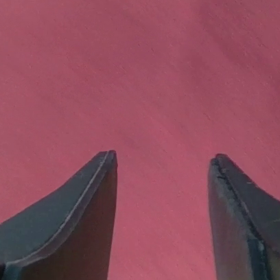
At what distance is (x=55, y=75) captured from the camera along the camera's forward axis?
278 millimetres

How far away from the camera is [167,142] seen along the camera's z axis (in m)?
0.244

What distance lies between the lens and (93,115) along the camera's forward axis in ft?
0.879

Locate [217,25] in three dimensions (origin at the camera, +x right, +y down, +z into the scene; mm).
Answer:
(38, -57, 214)

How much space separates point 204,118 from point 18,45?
138 millimetres

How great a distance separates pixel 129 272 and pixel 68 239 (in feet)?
0.675

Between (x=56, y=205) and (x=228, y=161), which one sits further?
(x=228, y=161)

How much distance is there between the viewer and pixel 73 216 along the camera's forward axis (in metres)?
0.093

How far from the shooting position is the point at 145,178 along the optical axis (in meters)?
0.257

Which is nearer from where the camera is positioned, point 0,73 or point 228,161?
point 228,161

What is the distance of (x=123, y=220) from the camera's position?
0.894 feet

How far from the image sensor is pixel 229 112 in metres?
0.220

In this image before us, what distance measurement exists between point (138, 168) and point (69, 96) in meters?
0.063

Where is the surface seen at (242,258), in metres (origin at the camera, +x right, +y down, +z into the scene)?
(0.019, 0.021, 0.081)

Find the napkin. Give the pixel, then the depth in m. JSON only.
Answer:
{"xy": [244, 40], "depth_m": 0.208}

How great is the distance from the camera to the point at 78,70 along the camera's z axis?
267 mm

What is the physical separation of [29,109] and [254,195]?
0.220 meters
